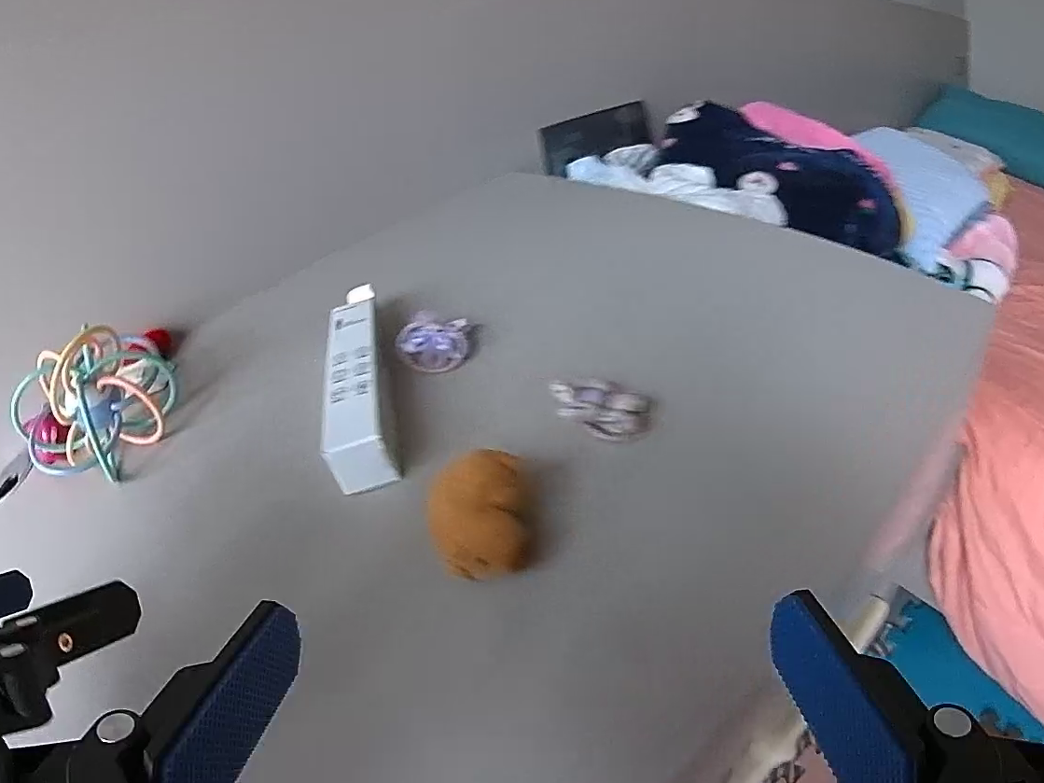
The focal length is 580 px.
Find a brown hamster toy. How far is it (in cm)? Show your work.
Location: (478, 496)
Edge pixels: (476, 450), (479, 579)
Apparent size = √((479 − 476)² + (579 − 450)²) = 129 px
Physical size ≈ 4.5 cm
Depth = focal length × physical size / apparent size = 580 × 4.5 / 129 = 20.2 cm
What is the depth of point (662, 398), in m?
0.254
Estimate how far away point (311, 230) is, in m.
0.470
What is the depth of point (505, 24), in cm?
47.4
